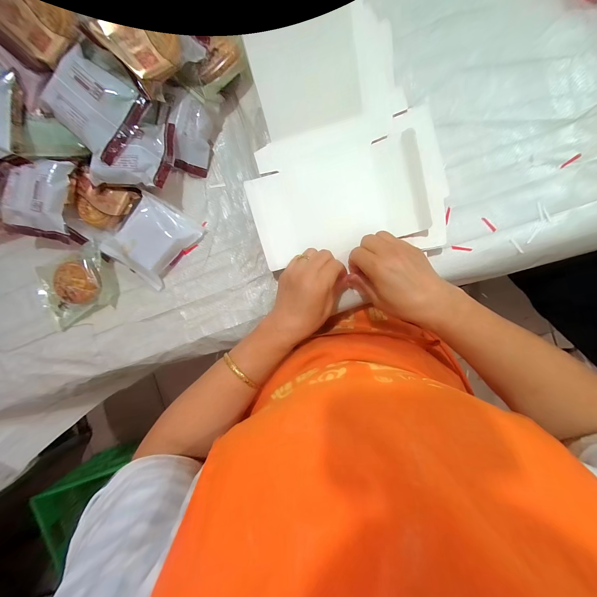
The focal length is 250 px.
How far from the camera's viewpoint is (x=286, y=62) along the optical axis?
11.94 inches

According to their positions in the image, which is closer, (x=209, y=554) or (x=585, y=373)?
(x=209, y=554)

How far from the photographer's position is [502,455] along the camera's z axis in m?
0.151

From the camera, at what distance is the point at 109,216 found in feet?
1.297

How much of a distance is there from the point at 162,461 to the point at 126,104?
43.0 cm

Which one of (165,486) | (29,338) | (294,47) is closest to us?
(165,486)

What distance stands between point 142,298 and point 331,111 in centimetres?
39.7

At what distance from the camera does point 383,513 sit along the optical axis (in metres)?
0.120

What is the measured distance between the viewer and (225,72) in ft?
1.181

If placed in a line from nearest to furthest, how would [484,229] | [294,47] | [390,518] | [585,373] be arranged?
[390,518] → [585,373] → [294,47] → [484,229]

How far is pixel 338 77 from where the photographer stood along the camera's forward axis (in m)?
0.314

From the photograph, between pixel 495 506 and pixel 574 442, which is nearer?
pixel 495 506

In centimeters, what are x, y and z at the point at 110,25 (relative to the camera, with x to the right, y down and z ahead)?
(-22.6, -32.9, 30.2)

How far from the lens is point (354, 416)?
17.6cm

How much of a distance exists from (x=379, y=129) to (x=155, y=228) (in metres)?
0.349

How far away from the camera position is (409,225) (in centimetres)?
34.7

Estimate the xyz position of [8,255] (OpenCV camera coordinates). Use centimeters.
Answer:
(-50.1, -7.4, 43.3)

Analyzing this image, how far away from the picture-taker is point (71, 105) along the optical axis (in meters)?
0.320

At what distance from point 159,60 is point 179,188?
0.153 m

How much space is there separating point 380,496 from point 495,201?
0.425 meters

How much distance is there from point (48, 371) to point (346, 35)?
2.175ft

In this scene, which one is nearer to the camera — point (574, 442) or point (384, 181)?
point (574, 442)

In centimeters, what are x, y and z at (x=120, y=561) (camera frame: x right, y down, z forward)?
(-11.0, 16.2, 15.5)
